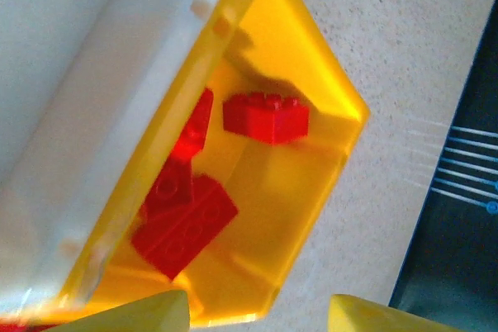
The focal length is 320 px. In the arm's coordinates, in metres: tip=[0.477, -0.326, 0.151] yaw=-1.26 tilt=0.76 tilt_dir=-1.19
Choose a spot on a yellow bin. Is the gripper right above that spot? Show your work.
Yellow bin: at (320, 84)
Where the gripper would land: (101, 184)
Offset right in the picture ≈ 0.104 m
Offset up in the picture ≈ 0.050 m
Picture right, in the arm's axes = (cos(yaw), sin(yaw)) = (cos(-1.26), sin(-1.26)) = (0.306, -0.952)
Picture up, in the arm's axes = (-sin(yaw), cos(yaw)) = (0.952, 0.306)
Move = offset right × picture right + offset up × picture up = 0.104 × (0.306, -0.952) + 0.050 × (0.952, 0.306) = (0.079, -0.084) m
New position = tip + move = (0.477, -0.326) + (0.079, -0.084) = (0.556, -0.410) m
Length of the move = √(0.079² + (-0.084)²) = 0.115 m
Lined up (within 0.02 m)? 0.115 ≥ 0.02, so no
